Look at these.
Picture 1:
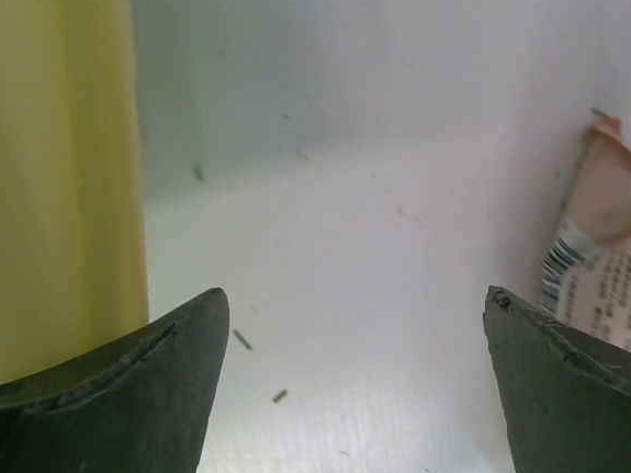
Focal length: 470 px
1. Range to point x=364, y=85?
8.0 inches
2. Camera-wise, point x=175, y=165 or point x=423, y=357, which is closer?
Point x=175, y=165
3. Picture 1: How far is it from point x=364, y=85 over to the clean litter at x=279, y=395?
5.6 inches
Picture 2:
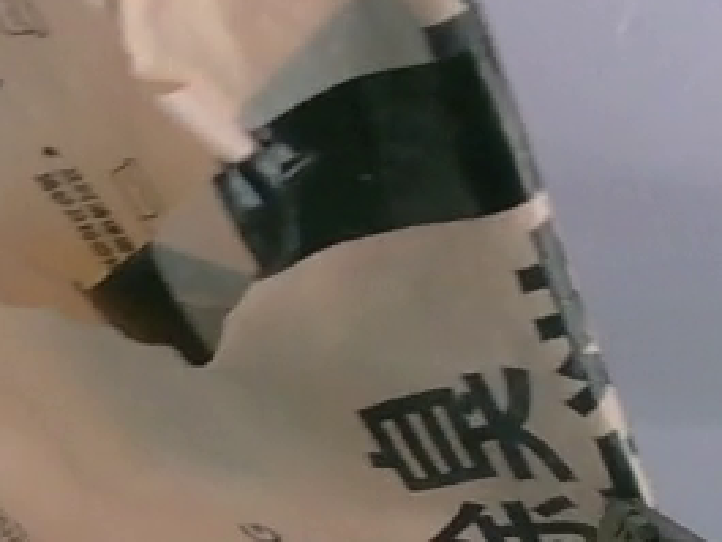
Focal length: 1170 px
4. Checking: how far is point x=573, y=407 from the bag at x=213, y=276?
1.8 inches
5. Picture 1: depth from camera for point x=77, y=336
7.4 inches
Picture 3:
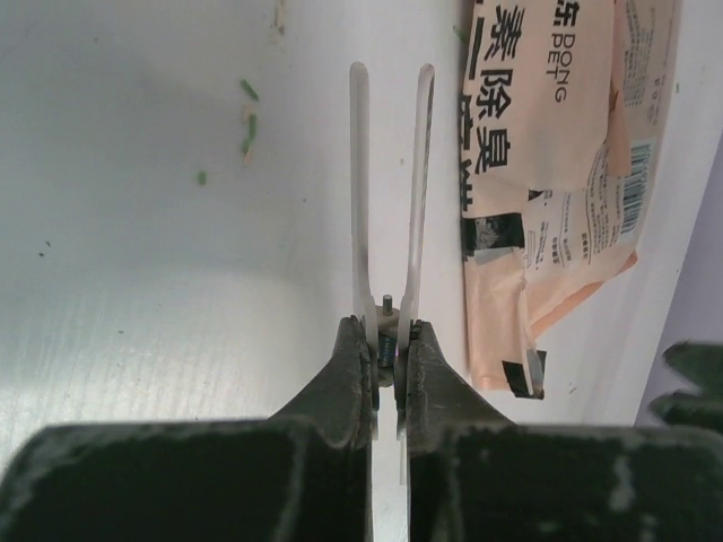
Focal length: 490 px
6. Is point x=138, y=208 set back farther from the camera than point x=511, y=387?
No
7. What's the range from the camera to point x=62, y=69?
4.7 inches
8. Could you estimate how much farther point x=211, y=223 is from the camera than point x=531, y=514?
4.9 inches
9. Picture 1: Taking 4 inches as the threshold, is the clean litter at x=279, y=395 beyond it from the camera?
Yes
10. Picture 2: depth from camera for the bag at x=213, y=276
5.6 inches
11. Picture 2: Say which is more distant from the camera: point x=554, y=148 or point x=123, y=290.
Point x=554, y=148
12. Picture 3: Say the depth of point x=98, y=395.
5.6 inches
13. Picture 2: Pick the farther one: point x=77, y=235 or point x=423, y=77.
Point x=77, y=235
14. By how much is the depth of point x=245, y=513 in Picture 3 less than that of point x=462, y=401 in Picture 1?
8.0 inches
